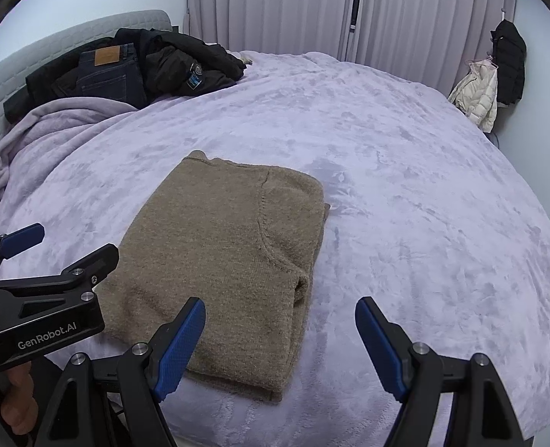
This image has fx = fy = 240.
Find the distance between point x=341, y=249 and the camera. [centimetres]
I'd say 26 cm.
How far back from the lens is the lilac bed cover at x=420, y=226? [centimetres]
The lilac bed cover at x=420, y=226 sits about 28 cm away.
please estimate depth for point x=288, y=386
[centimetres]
Its depth is about 16 cm.
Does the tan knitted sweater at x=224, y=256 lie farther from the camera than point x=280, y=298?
Yes.
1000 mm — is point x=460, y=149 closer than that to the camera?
Yes.
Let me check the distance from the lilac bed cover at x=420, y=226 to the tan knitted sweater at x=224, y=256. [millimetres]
Around 261 mm.
